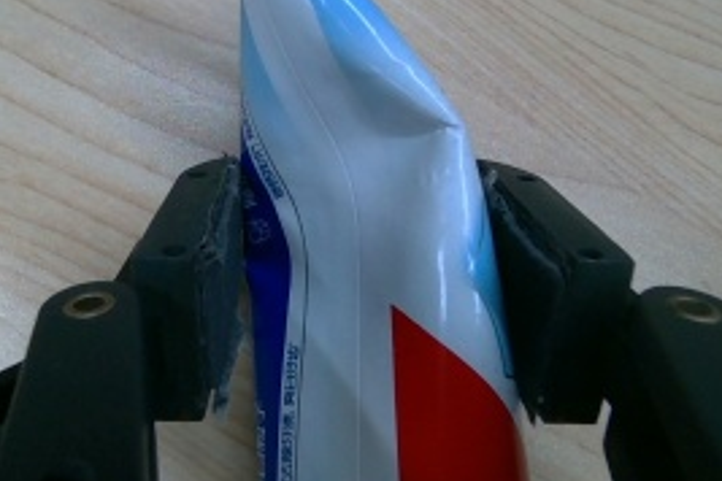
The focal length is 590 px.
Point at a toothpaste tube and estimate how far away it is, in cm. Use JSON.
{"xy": [385, 385], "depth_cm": 7.7}
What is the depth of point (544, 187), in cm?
8.6
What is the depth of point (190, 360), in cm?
7.3
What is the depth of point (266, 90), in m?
0.089
